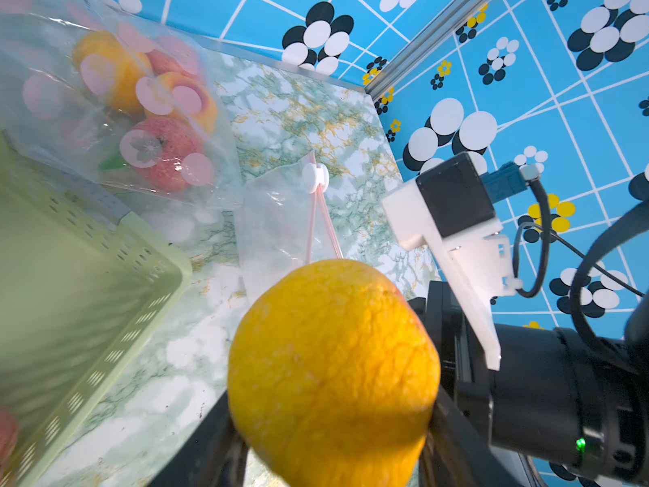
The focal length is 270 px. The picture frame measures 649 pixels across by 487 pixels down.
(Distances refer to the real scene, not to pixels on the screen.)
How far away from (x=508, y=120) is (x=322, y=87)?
1.300 feet

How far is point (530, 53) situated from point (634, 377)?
2.031 feet

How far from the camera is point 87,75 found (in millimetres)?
208

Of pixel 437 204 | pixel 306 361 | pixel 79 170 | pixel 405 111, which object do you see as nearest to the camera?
pixel 306 361

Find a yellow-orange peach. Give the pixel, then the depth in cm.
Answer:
(333, 371), 6.9 cm

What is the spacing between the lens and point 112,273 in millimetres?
262

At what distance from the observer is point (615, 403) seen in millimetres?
115

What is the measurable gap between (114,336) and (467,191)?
30.0 centimetres

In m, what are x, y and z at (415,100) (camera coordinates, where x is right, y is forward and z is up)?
(0.234, 0.683, 0.347)

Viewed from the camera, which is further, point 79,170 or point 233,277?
point 233,277

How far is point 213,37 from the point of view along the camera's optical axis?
0.435 m

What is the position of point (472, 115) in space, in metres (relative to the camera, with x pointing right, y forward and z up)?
(0.335, 0.598, 0.272)

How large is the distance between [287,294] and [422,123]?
2.371 feet

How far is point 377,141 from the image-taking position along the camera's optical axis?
660 mm

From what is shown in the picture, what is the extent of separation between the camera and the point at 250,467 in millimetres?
293

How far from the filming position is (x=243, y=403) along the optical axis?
0.071 metres

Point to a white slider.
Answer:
[315, 176]

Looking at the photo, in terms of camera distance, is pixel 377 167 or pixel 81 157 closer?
pixel 81 157

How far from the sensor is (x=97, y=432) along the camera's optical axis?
0.757 ft
